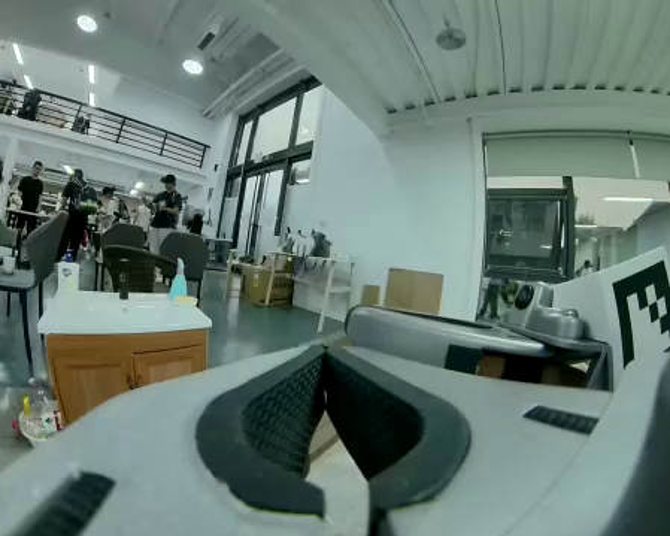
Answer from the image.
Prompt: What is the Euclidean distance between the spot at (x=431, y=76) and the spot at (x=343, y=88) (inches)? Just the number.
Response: 36.2

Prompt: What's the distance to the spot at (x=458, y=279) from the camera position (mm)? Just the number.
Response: 2160

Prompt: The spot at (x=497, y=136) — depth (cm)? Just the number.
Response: 198.7

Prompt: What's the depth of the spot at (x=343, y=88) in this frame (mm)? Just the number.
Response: 1761

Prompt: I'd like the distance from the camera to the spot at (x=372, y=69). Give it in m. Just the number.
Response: 1.684

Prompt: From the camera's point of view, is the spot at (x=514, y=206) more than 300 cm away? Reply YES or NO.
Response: NO

